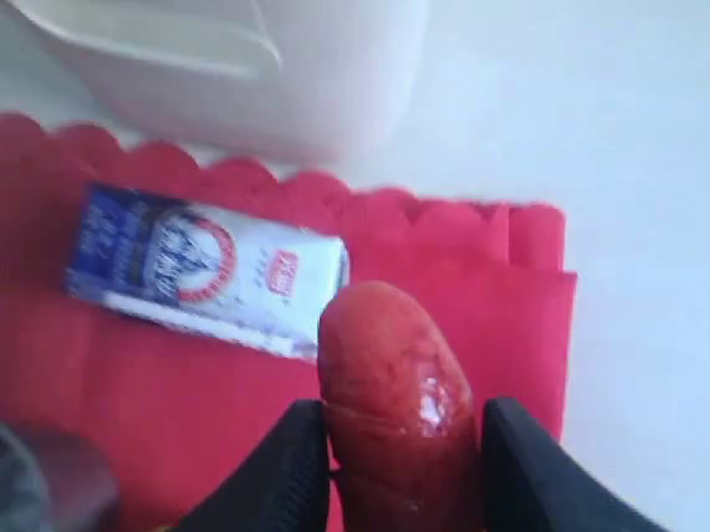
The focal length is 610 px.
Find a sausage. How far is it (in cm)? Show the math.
Location: (396, 394)
Edge pixels: (332, 449), (475, 431)
Span in the image = √((475 − 332)² + (449 − 431)²) = 144 px
Actual span ≈ 2.5 cm
Depth = focal length × actual span ÷ span in the image = 610 × 2.5 ÷ 144 = 10.6 cm
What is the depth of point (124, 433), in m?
0.272
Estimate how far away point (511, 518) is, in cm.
7.6
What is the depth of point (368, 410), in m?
0.100
